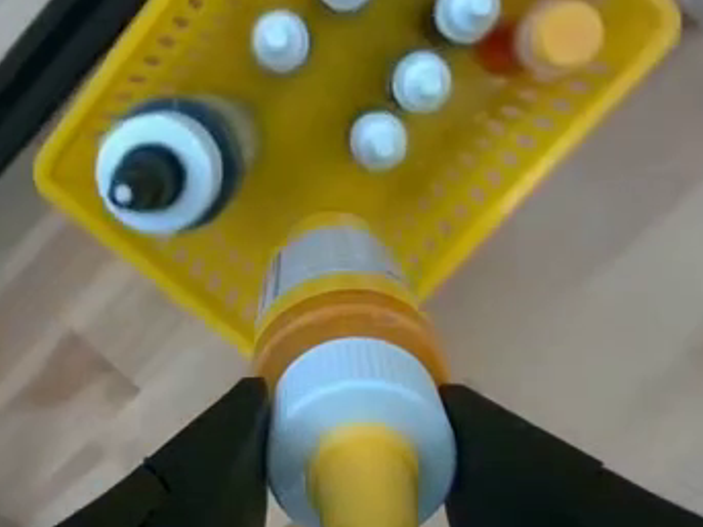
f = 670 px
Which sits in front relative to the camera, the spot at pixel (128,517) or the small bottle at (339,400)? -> spot at pixel (128,517)
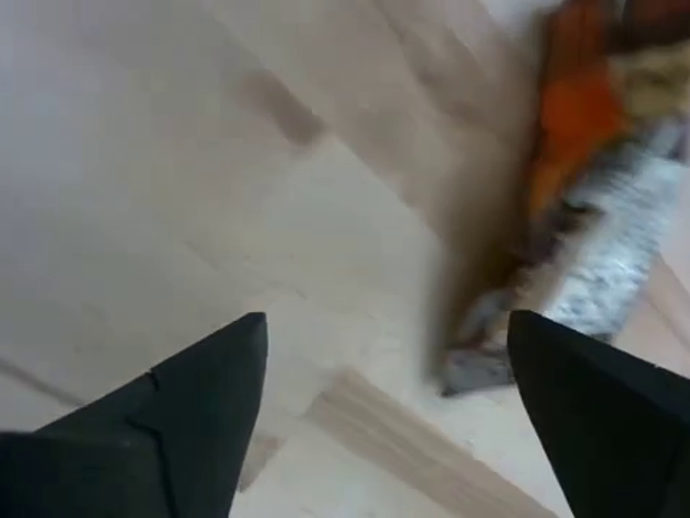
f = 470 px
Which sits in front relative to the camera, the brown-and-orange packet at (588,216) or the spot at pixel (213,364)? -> spot at pixel (213,364)
